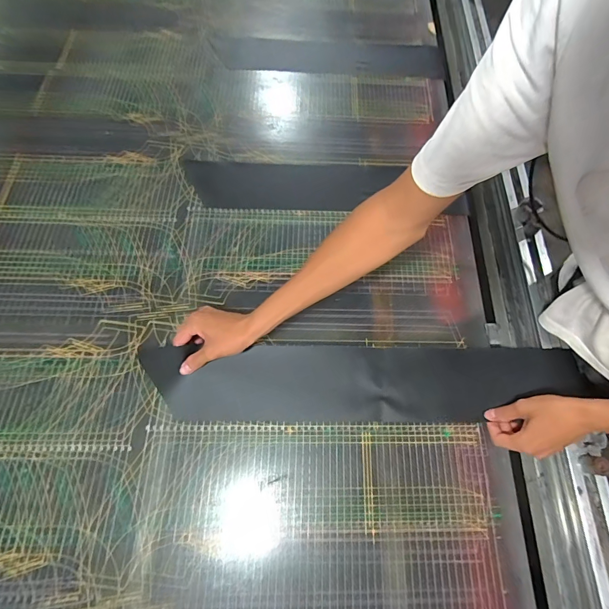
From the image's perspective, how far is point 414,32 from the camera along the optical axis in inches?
35.78

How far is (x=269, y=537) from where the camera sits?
1.553 feet

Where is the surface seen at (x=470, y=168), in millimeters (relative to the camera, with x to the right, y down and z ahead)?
(151, -123, 308)

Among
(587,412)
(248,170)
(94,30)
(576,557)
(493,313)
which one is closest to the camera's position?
(587,412)

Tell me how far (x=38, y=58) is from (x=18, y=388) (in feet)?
2.42

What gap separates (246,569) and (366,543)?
0.16 m

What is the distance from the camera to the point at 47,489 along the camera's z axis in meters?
0.51

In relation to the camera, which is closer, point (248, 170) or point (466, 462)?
point (466, 462)

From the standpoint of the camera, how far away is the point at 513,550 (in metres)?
0.45

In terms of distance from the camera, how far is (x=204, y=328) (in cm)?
51.2

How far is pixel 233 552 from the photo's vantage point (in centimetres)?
46.7

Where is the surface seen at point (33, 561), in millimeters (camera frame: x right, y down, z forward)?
(-345, 331, 478)

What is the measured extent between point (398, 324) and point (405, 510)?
275 millimetres

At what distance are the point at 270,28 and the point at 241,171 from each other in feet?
1.51

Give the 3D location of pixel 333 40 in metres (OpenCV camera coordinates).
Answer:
(0.078, -0.665, 0.892)

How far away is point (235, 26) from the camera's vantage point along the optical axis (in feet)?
2.90

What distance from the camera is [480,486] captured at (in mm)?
484

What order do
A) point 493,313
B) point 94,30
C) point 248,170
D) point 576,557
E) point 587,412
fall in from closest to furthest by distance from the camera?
point 587,412
point 576,557
point 493,313
point 248,170
point 94,30

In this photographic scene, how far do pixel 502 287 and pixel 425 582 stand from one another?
1.535 feet

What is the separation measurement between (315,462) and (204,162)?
0.60 meters

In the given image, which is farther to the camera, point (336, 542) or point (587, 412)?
point (336, 542)

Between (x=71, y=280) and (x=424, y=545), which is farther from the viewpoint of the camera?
(x=71, y=280)

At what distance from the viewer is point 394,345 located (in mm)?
568
